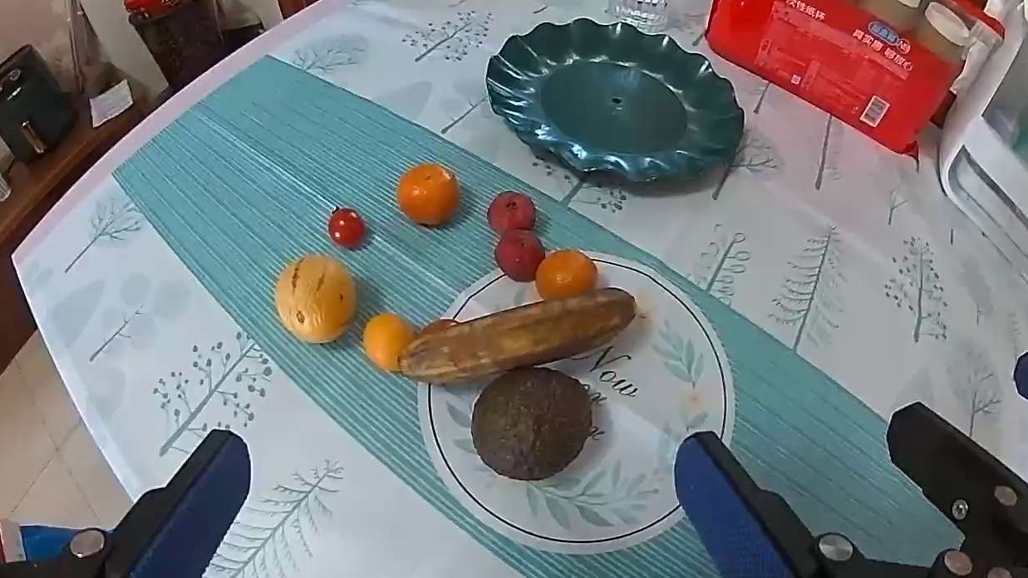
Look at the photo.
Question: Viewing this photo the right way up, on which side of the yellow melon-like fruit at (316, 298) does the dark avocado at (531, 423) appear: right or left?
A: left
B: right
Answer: B

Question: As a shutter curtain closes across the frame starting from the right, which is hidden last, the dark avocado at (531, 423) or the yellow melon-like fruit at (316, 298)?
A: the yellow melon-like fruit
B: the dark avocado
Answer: A

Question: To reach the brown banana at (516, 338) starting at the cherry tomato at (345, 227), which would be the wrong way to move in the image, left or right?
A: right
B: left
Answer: B

